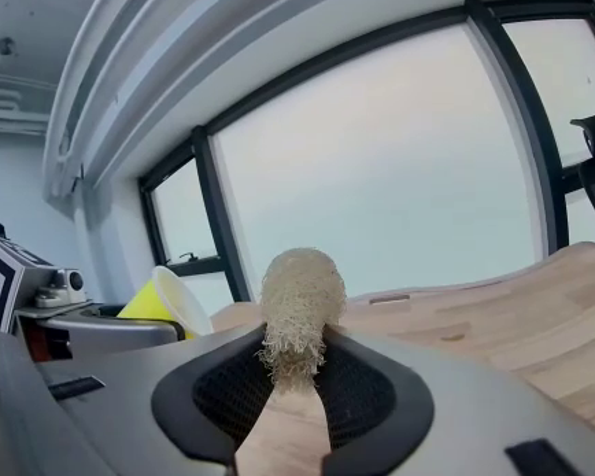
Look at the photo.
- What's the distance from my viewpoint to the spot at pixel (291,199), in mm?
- 1050 mm from the camera.
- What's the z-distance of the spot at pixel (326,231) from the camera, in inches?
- The depth is 39.5 in.
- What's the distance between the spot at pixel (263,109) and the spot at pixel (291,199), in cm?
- Straight line: 53.5 cm.
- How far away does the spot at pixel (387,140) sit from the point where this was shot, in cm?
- 79.2 cm or so.
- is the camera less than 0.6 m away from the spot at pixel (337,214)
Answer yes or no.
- no
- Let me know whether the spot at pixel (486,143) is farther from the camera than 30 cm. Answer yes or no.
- yes
